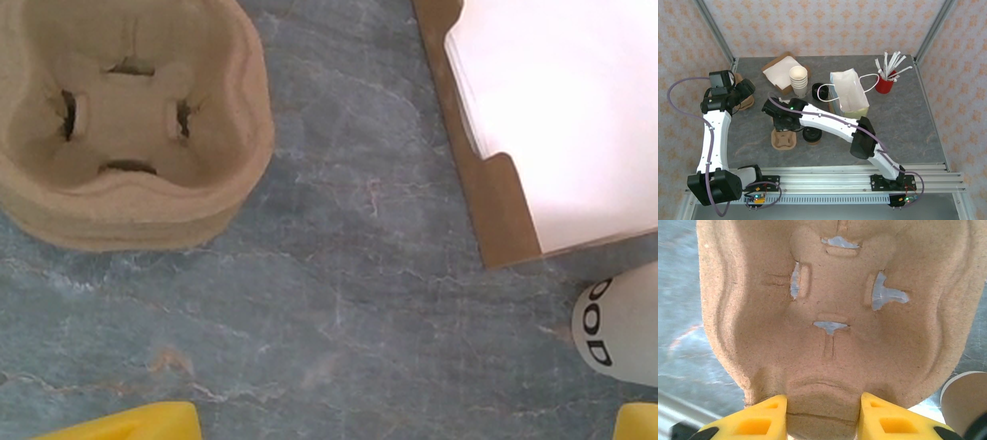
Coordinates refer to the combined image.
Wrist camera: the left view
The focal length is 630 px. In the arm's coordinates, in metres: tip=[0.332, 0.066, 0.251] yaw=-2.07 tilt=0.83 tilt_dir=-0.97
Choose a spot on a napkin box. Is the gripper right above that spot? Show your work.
Napkin box: pixel (582, 85)
Where the gripper would land: (192, 393)
Gap right in the image ~ 0.227 m
Gap up in the image ~ 0.188 m
Image right, in the arm's axes = (cos(yaw), sin(yaw)) = (cos(-2.07), sin(-2.07)) = (-0.479, -0.878)
Image up, in the arm's axes = (-sin(yaw), cos(yaw)) = (0.878, -0.479)
Move = gap right * image right + gap up * image up = 0.227 * (-0.479, -0.878) + 0.188 * (0.878, -0.479) = (0.056, -0.289) m
Goal = tip + move = (0.332, 0.066) + (0.056, -0.289) = (0.388, -0.223) m
Distance to move = sqrt(0.056**2 + (-0.289)**2) = 0.294 m
Lined up (within 0.02 m)? 0.294 >= 0.02, so no
